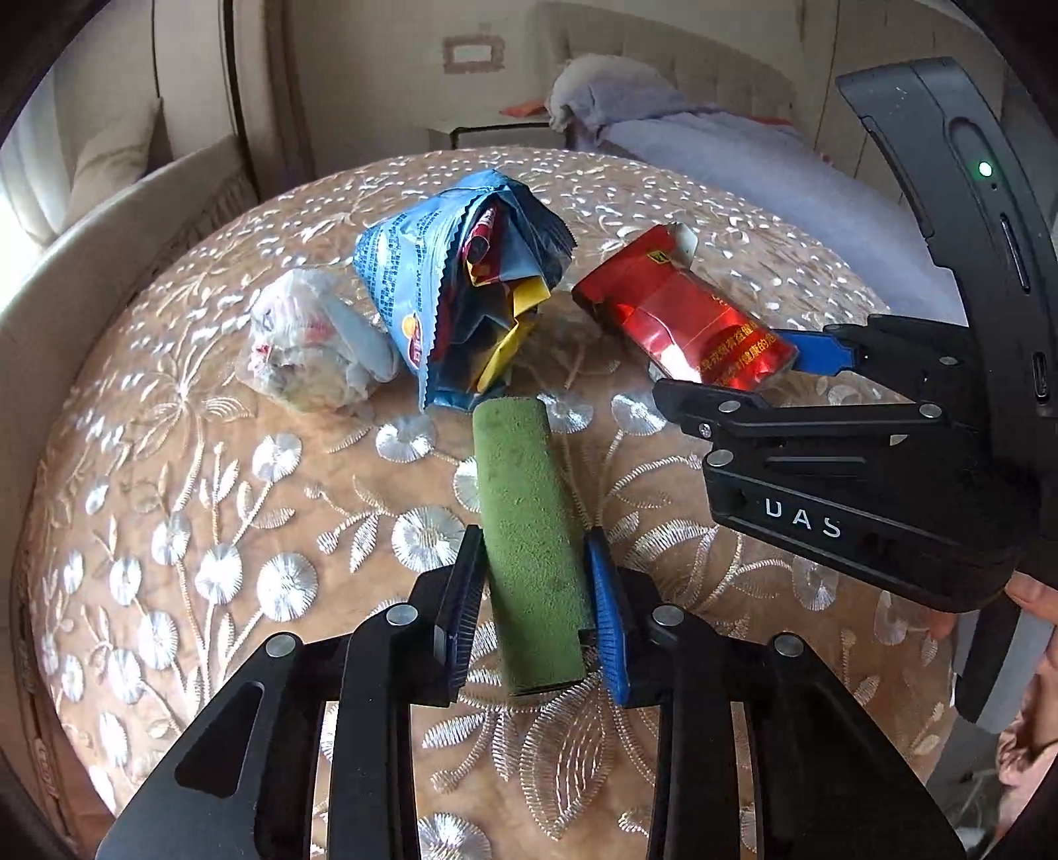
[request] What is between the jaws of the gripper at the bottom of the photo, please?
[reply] A green, fuzzy-looking oblong object
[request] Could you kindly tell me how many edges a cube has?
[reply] A cube has twelve edges.
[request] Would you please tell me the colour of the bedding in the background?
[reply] Pale lavender or greyish purple
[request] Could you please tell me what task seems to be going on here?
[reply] Two grippers seem to be picking up or sorting items on a cloth-covered table.
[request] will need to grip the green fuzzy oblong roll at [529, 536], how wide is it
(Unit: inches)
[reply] 1.0
